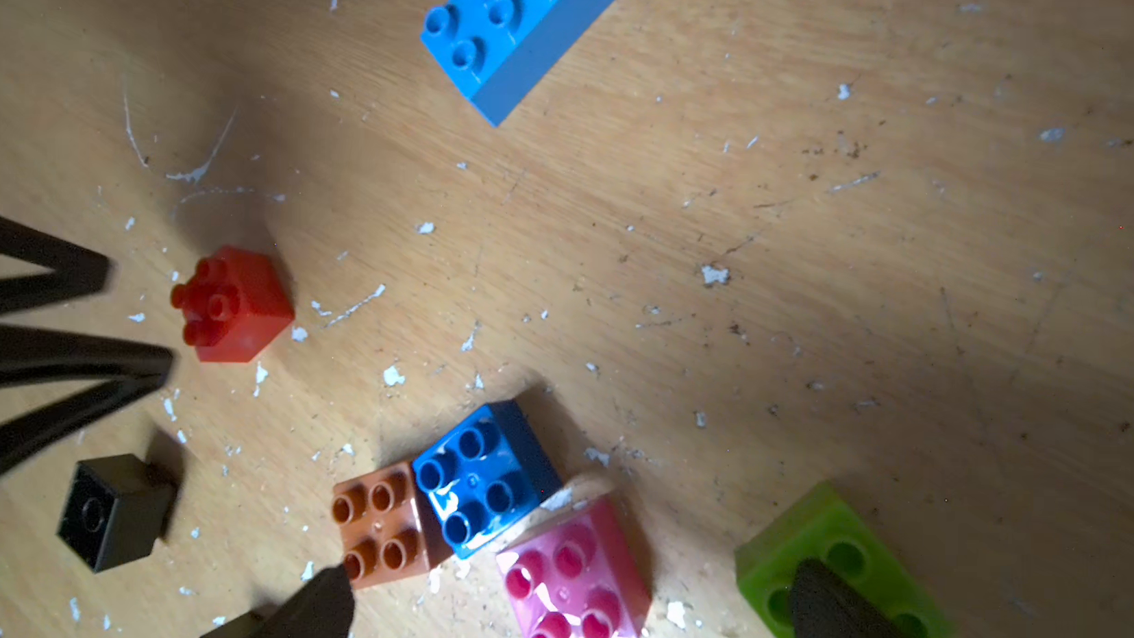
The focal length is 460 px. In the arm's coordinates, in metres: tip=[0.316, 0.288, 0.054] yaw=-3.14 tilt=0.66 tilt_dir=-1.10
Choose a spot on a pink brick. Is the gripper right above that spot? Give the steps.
Pink brick: at (572, 582)
Spot straight below the gripper: (596, 544)
Error right in the image ≈ -0.006 m
Error up in the image ≈ -0.010 m
Image right, in the arm's axes = (cos(yaw), sin(yaw)) = (cos(-3.14), sin(-3.14)) = (-1.000, -0.002)
Image up, in the arm's axes = (-sin(yaw), cos(yaw)) = (0.002, -1.000)
Move = error right × image right + error up × image up = -0.006 × (-1.000, -0.002) + (-0.010) × (0.002, -1.000) = (0.006, 0.010) m
New position = tip + move = (0.316, 0.288) + (0.006, 0.010) = (0.322, 0.298) m
Distance to move = √(0.006² + 0.010²) = 0.012 m
Lined up (within 0.02 m)? 0.012 < 0.02, so yes
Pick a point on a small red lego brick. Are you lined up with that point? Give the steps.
Small red lego brick: at (232, 303)
Spot straight below the gripper: (596, 544)
Error right in the image ≈ -0.140 m
Error up in the image ≈ 0.065 m
Image right, in the arm's axes = (cos(yaw), sin(yaw)) = (cos(-3.14), sin(-3.14)) = (-1.000, -0.002)
Image up, in the arm's axes = (-sin(yaw), cos(yaw)) = (0.002, -1.000)
Move = error right × image right + error up × image up = -0.140 × (-1.000, -0.002) + 0.065 × (0.002, -1.000) = (0.140, -0.065) m
New position = tip + move = (0.316, 0.288) + (0.140, -0.065) = (0.456, 0.223) m
Distance to move = √(0.140² + (-0.065)²) = 0.154 m
Lined up (within 0.02 m)? 0.154 ≥ 0.02, so no
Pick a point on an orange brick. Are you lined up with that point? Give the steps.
Orange brick: at (380, 525)
Spot straight below the gripper: (596, 544)
Error right in the image ≈ -0.070 m
Error up in the image ≈ -0.003 m
Image right, in the arm's axes = (cos(yaw), sin(yaw)) = (cos(-3.14), sin(-3.14)) = (-1.000, -0.002)
Image up, in the arm's axes = (-sin(yaw), cos(yaw)) = (0.002, -1.000)
Move = error right × image right + error up × image up = -0.070 × (-1.000, -0.002) + (-0.003) × (0.002, -1.000) = (0.070, 0.003) m
New position = tip + move = (0.316, 0.288) + (0.070, 0.003) = (0.386, 0.291) m
Distance to move = √(0.070² + 0.003²) = 0.070 m
Lined up (within 0.02 m)? 0.070 ≥ 0.02, so no
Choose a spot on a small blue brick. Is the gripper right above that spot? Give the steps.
Small blue brick: at (483, 477)
Spot straight below the gripper: (596, 544)
Error right in the image ≈ -0.034 m
Error up in the image ≈ 0.013 m
Image right, in the arm's axes = (cos(yaw), sin(yaw)) = (cos(-3.14), sin(-3.14)) = (-1.000, -0.002)
Image up, in the arm's axes = (-sin(yaw), cos(yaw)) = (0.002, -1.000)
Move = error right × image right + error up × image up = -0.034 × (-1.000, -0.002) + 0.013 × (0.002, -1.000) = (0.034, -0.013) m
New position = tip + move = (0.316, 0.288) + (0.034, -0.013) = (0.350, 0.275) m
Distance to move = √(0.034² + (-0.013)²) = 0.036 m
Lined up (within 0.02 m)? 0.036 ≥ 0.02, so no
